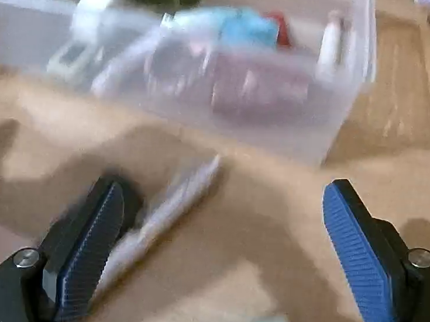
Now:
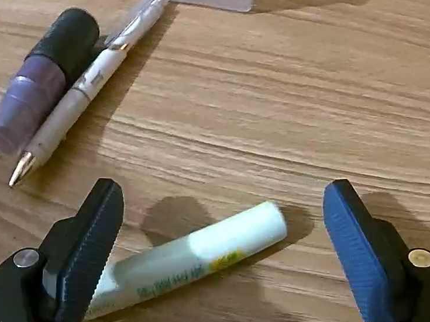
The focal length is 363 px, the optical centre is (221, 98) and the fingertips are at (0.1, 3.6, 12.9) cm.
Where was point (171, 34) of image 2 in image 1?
[235, 192]
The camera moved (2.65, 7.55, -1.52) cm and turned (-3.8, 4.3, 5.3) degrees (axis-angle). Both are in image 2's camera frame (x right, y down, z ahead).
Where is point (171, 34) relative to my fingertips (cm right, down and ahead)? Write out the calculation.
In image 1: (235, 192)
Lens distortion: small
With the camera's turn undone = (235, 192) rotated by (3.8, -4.3, -5.3) degrees = (215, 166)
Disparity in y = 166 - 34 = 132 px
Pixels from centre = 166 - 98 = 68 px
Depth = (focal length * move down - pixels from centre * move ahead) / disparity = (363 * 7.55 - 68 * (-1.52)) / 132 = (2740.65 - (-103.36)) / 132 = 2844.01 / 132 = 21.5 cm
Right of the camera = (x - centre x) * depth / focal length = (171 - 221) * 21.5 / 363 = -3.0 cm
Down from the camera = (y - centre y) * depth / focal length = (34 - 98) * 21.5 / 363 = -3.8 cm
Offset = (right, down, depth) - fingertips = (-3.0, -3.8, 21.5) - (0.1, 3.6, 12.9) = (-3.1, -7.4, 8.6) cm
Would closing now pinch that exact spot? no
